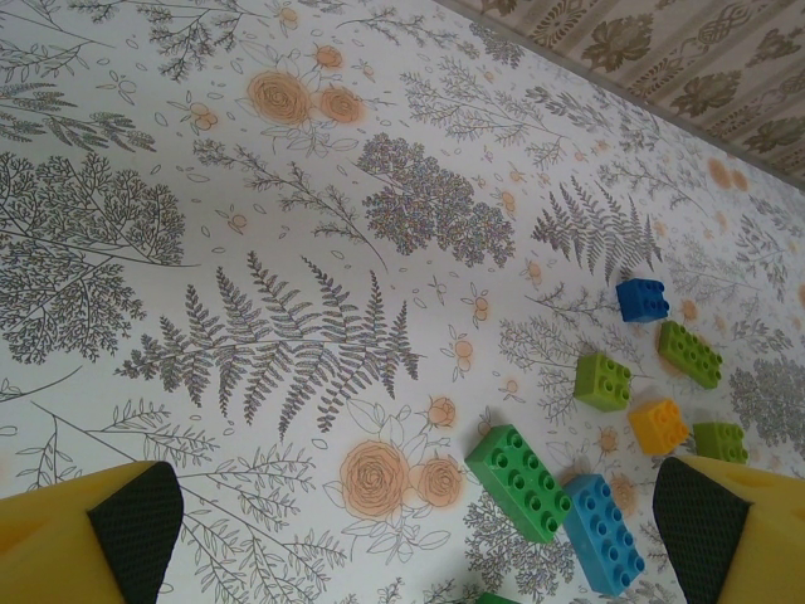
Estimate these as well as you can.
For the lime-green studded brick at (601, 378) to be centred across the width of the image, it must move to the left.
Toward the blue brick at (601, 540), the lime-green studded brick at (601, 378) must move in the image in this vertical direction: down.
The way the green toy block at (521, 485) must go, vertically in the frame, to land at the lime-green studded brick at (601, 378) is up.
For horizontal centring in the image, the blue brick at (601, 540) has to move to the left.
